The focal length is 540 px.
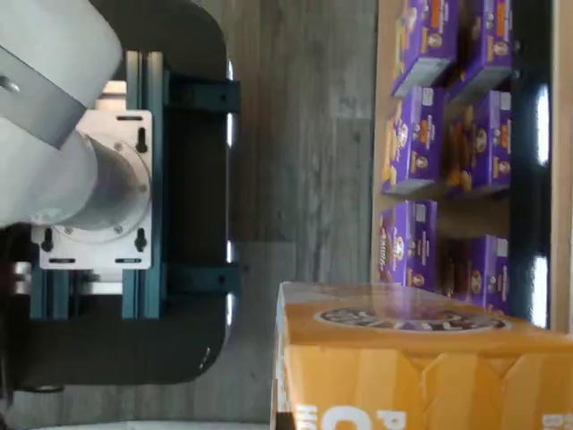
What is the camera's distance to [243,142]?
1.058 m

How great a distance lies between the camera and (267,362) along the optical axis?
1.033 meters

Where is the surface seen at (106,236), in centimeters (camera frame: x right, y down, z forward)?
(-21.7, 1.4, 62.5)

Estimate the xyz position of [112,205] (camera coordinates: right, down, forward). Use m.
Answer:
(-0.194, -0.020, 0.578)

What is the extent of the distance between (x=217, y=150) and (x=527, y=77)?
43.5 centimetres

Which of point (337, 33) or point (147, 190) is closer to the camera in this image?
point (147, 190)

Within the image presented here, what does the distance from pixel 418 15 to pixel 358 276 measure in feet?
1.577

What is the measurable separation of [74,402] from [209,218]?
1.760 ft

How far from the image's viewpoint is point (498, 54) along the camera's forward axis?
0.815 m

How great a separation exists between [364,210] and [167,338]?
504 millimetres

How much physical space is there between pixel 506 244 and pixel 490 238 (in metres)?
0.023

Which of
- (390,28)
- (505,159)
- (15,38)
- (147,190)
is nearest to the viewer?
(15,38)

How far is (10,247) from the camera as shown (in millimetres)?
651

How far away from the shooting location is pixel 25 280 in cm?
64.7

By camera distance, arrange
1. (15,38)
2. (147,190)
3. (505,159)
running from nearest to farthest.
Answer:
(15,38) < (147,190) < (505,159)

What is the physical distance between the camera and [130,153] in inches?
24.88

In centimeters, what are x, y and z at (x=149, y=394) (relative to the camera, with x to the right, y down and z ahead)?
(-27.2, 31.8, 101.9)

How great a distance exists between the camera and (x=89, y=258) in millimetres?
631

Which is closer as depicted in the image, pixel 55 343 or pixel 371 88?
pixel 55 343

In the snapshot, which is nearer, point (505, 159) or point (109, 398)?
point (505, 159)

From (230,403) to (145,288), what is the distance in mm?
464

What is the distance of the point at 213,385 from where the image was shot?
1025 millimetres

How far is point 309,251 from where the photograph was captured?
105.1 centimetres
